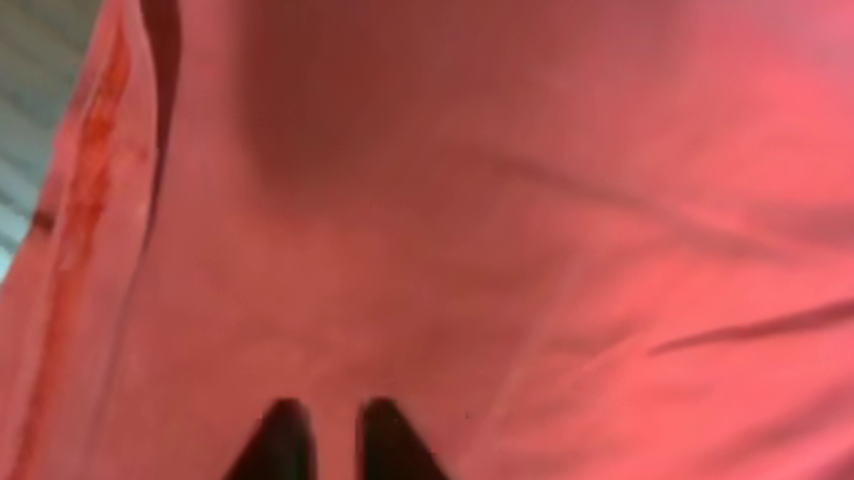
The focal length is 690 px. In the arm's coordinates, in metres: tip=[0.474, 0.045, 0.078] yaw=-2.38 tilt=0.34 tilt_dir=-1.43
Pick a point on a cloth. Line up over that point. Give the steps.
Cloth: at (529, 149)
Spot straight below the gripper: (262, 259)
Offset right in the picture ≈ 0.074 m
Offset up in the picture ≈ 0.028 m
Picture right, in the arm's axes = (cos(yaw), sin(yaw)) = (cos(-2.38), sin(-2.38)) = (-0.724, -0.690)
Picture up, in the arm's axes = (-sin(yaw), cos(yaw)) = (0.690, -0.724)
Move = offset right × picture right + offset up × picture up = 0.074 × (-0.724, -0.690) + 0.028 × (0.690, -0.724) = (-0.034, -0.071) m
Target = tip + move = (0.474, 0.045) + (-0.034, -0.071) = (0.440, -0.026) m
Distance to move = √((-0.034)² + (-0.071)²) = 0.079 m
Lined up before moving (within 0.02 m)? 0.079 ≥ 0.02, so no
